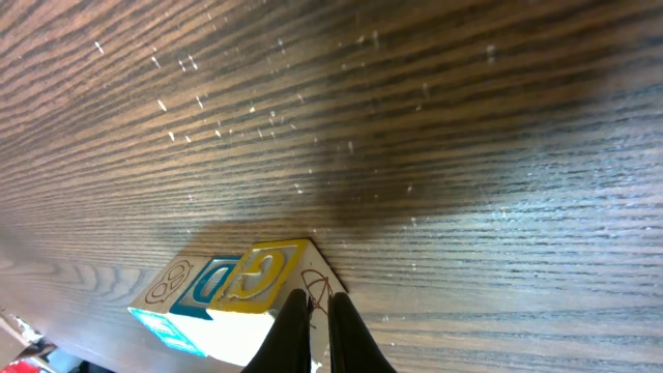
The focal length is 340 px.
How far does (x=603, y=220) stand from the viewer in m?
0.070

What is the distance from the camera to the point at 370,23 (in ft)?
0.210

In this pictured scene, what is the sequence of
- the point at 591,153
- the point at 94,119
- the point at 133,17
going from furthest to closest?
the point at 94,119
the point at 133,17
the point at 591,153

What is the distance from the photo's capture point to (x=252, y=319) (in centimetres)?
9.7

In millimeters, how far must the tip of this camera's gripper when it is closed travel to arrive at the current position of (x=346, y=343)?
31

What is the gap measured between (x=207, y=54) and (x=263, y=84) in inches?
0.64

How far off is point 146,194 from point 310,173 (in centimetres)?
8.2

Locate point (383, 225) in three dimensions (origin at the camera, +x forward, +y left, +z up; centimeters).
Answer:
(9.6, -1.6, -1.2)

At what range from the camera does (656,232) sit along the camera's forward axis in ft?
0.220

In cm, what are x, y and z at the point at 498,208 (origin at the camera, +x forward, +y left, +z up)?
(7.8, -4.0, -0.6)

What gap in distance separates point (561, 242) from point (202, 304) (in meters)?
0.115

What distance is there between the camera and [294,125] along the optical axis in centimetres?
8.6

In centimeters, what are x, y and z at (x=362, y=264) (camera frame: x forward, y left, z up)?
(11.1, -1.1, -2.6)

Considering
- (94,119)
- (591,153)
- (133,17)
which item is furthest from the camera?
(94,119)

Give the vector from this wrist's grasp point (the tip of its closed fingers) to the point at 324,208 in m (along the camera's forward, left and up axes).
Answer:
(0.006, 0.001, 0.028)

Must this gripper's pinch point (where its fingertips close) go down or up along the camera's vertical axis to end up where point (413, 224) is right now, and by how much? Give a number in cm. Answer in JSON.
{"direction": "up", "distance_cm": 2.4}

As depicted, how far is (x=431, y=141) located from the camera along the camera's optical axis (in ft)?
0.243

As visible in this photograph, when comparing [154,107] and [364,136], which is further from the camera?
[154,107]

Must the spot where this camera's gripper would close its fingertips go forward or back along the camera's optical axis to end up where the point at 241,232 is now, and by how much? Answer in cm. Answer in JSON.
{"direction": "forward", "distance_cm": 3.2}

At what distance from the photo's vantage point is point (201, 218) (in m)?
0.132

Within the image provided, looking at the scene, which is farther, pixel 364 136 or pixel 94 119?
pixel 94 119

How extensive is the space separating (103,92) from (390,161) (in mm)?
96

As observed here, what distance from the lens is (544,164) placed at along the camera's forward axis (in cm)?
6.8

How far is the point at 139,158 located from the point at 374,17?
102 millimetres

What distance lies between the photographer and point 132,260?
0.192 m

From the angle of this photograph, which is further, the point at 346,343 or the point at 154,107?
the point at 154,107

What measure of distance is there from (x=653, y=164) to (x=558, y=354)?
0.069 metres
